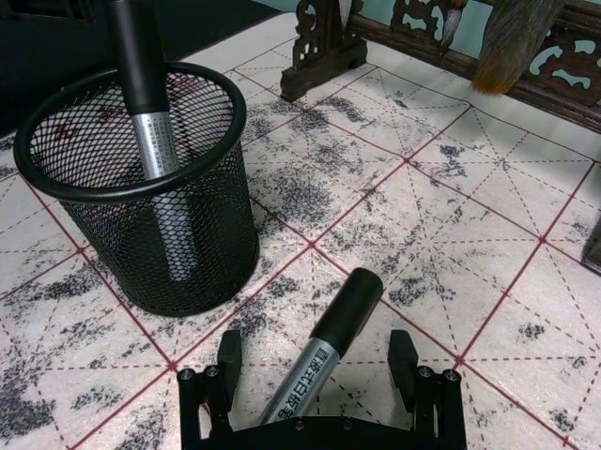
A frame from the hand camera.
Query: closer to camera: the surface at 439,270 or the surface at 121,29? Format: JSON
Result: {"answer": "surface at 121,29"}
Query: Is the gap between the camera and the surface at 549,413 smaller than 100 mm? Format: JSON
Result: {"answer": false}
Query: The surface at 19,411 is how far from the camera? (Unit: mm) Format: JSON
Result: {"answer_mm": 167}
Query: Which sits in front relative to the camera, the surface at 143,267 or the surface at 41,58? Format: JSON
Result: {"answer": "surface at 143,267"}
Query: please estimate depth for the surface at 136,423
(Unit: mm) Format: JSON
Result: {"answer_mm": 164}
